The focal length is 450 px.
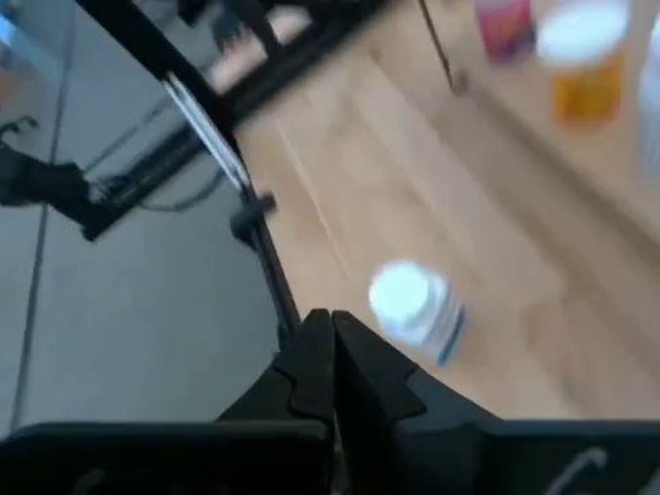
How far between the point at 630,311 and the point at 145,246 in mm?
2119

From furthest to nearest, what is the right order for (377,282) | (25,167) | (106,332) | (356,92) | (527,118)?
(106,332)
(25,167)
(356,92)
(527,118)
(377,282)

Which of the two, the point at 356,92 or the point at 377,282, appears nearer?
the point at 377,282

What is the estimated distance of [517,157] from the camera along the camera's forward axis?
383 millimetres

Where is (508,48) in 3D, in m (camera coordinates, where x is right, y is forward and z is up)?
(0.139, 0.366, 0.157)

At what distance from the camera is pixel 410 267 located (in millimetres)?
291

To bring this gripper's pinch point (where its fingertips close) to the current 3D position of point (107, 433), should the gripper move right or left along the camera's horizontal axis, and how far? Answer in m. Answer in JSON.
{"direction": "left", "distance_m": 0.019}

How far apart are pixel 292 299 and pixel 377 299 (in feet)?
0.51

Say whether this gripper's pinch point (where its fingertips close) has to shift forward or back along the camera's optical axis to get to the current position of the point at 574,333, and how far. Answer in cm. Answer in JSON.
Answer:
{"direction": "forward", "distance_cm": 19.4}

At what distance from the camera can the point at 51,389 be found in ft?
6.37

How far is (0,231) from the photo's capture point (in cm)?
311.0

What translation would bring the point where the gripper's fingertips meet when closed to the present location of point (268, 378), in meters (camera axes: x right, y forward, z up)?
(-0.011, -0.039, -0.001)

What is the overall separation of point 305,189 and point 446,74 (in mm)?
179

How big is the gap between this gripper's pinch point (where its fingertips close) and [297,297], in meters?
0.32

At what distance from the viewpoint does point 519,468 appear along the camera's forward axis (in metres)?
0.04

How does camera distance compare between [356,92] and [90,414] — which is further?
[90,414]

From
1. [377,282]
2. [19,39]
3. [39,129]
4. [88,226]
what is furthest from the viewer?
[19,39]

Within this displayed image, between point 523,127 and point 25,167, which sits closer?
point 523,127

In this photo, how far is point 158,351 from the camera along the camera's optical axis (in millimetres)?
1727

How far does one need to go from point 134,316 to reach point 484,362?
1866 millimetres

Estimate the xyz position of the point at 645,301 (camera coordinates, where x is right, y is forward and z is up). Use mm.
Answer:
(195, 293, -34)

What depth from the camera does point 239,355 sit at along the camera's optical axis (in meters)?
1.52

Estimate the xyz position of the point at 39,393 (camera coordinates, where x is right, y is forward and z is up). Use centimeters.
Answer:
(-136.2, 197.2, -68.7)

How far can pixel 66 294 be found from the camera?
7.408ft

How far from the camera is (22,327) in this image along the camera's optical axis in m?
2.32

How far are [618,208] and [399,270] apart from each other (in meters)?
0.14

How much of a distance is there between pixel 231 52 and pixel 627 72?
0.55 m
